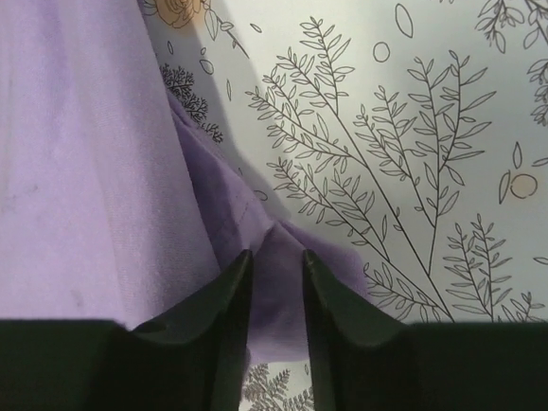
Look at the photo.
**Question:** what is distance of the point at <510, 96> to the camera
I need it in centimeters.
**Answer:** approximately 10.9 centimeters

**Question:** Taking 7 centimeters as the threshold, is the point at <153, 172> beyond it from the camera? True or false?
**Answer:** true

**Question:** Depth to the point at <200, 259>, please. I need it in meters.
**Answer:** approximately 0.137 meters

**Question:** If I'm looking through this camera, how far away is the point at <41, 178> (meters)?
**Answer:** approximately 0.183 meters

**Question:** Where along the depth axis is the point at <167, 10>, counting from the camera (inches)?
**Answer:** approximately 6.4 inches

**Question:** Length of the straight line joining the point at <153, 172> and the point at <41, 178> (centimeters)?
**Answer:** approximately 8.8 centimeters

